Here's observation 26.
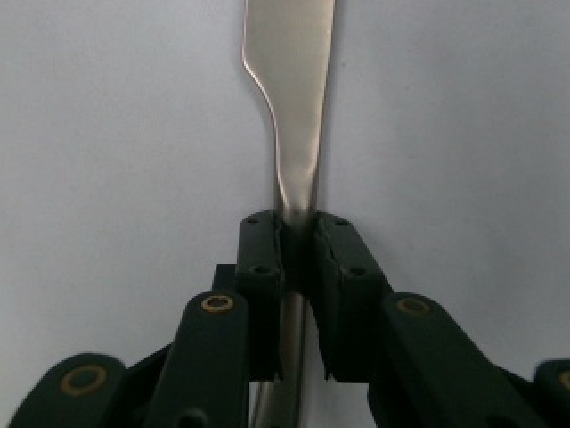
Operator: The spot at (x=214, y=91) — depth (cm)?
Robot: about 11.3 centimetres
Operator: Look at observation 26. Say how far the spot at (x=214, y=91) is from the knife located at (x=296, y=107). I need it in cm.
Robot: about 2.5 centimetres
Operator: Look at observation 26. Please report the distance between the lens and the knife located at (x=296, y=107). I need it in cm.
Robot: about 11.4 centimetres
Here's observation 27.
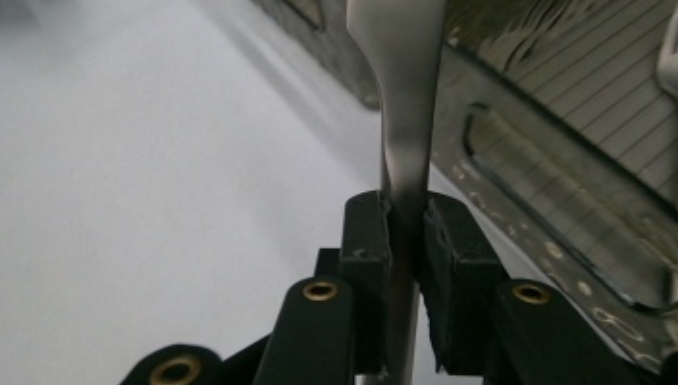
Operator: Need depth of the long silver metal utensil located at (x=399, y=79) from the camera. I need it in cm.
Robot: about 8.9 centimetres
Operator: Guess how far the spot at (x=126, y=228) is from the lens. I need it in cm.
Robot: about 20.8 centimetres
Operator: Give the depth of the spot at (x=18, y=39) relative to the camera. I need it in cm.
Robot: about 29.9 centimetres
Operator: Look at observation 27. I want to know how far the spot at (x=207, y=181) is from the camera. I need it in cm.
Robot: about 21.4 centimetres
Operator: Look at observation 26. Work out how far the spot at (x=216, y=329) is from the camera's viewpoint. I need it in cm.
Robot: about 6.4 centimetres
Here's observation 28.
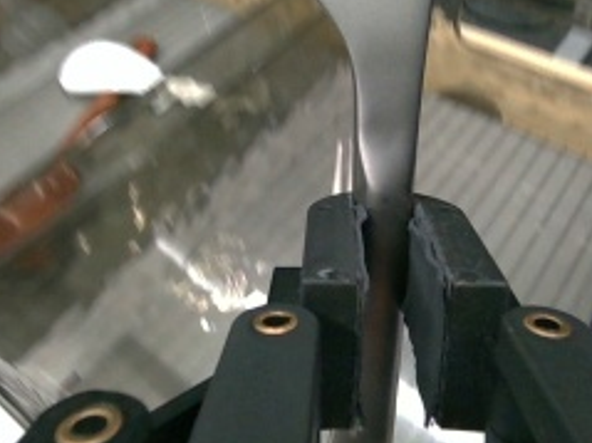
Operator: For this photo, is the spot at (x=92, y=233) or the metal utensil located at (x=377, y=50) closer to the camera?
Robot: the metal utensil located at (x=377, y=50)
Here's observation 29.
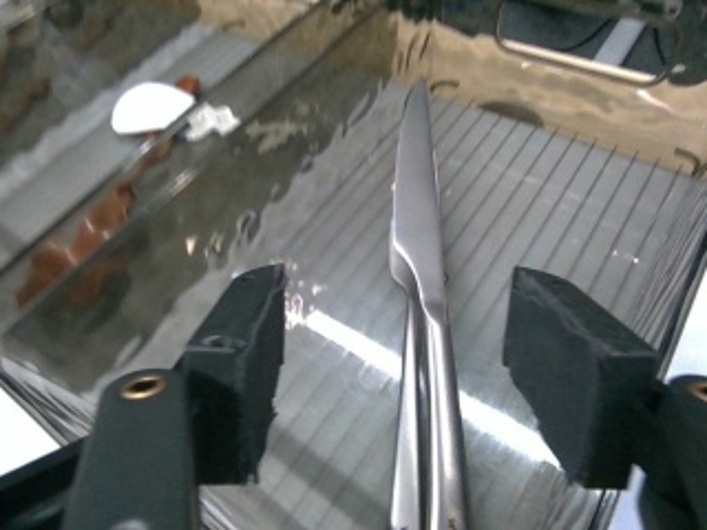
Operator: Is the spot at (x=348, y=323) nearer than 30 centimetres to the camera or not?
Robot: yep
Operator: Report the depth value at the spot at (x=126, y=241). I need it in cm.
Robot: about 15.6 centimetres
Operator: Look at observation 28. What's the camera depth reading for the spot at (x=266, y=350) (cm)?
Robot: about 6.5 centimetres
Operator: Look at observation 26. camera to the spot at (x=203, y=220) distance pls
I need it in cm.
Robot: about 12.2 centimetres
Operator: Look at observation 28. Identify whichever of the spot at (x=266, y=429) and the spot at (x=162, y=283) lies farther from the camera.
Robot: the spot at (x=162, y=283)
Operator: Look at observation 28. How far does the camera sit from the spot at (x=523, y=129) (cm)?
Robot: about 28.2 centimetres
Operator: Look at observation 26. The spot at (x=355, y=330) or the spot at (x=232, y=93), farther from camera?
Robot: the spot at (x=232, y=93)
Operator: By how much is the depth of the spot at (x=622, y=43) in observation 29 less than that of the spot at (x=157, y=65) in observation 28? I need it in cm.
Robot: 12.5 centimetres
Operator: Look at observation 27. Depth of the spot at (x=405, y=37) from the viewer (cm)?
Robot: about 8.5 centimetres
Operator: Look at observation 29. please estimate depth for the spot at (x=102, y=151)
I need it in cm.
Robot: about 29.7 centimetres
